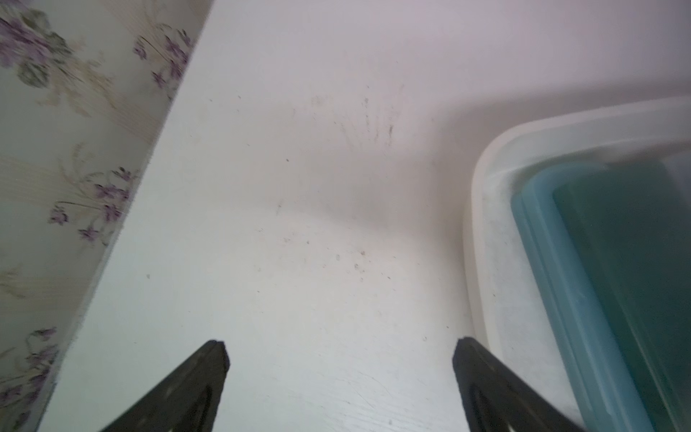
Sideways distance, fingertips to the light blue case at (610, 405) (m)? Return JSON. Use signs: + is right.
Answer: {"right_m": 0.200}
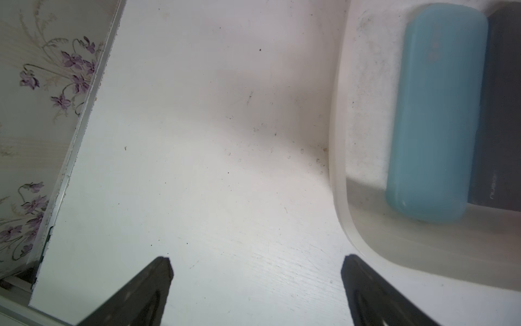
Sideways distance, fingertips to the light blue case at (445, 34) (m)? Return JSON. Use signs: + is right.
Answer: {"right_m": 0.206}
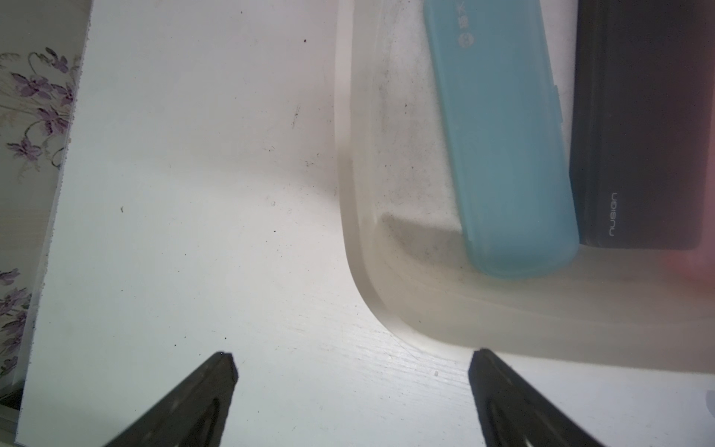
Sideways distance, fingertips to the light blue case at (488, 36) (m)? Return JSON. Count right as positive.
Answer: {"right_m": 0.096}
